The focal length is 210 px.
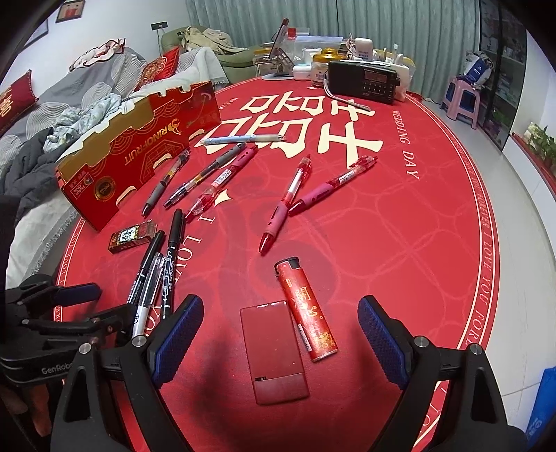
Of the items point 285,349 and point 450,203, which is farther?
point 450,203

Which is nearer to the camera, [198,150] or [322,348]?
[322,348]

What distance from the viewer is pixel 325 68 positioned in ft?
1.314

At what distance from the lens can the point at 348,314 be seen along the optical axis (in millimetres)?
140

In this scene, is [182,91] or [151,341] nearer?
[151,341]

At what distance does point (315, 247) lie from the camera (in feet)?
0.577

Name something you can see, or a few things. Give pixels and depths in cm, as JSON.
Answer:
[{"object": "red lighter", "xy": [308, 309], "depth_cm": 13.8}, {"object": "black radio", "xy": [363, 82], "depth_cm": 35.7}, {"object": "flat red case", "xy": [275, 351], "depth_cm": 12.3}]

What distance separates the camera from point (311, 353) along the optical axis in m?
0.123

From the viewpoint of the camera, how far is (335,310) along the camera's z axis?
143 mm

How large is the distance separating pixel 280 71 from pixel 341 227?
0.781 metres

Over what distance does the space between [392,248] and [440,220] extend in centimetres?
7.7

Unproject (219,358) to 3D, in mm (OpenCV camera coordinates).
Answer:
(-43, 85, 129)

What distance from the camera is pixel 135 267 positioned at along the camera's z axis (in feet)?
0.593

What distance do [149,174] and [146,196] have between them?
0.048 metres

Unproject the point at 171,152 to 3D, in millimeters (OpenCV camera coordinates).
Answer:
(-173, -135, 289)

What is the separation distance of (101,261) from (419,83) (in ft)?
9.480

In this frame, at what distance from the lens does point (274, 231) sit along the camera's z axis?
179 mm

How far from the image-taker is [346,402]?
10.4 cm
